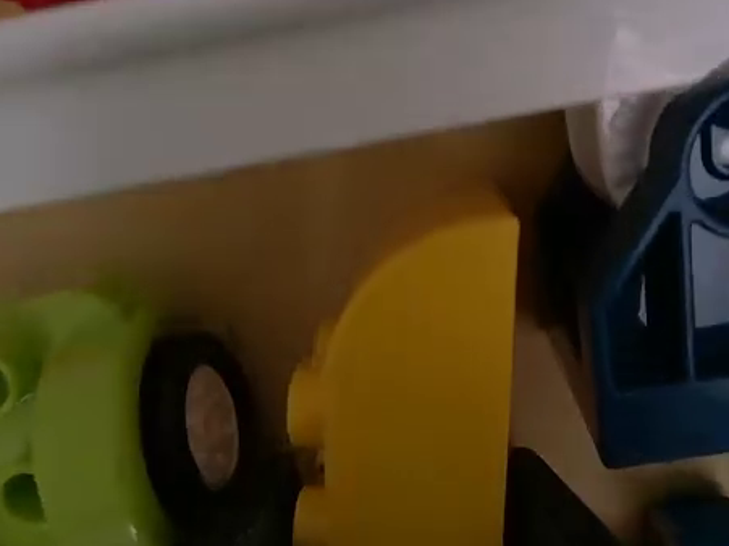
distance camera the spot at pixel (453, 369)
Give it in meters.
Approximately 0.063 m.

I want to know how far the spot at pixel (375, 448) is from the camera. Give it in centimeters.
6.6 cm, roughly.

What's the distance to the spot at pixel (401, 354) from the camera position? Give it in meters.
0.063 m from the camera.

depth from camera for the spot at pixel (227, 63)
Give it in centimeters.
It's about 5.4 cm away.

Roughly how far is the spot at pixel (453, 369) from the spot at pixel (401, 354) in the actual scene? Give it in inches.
That's roughly 0.2 in.

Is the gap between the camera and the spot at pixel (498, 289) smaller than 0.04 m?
No

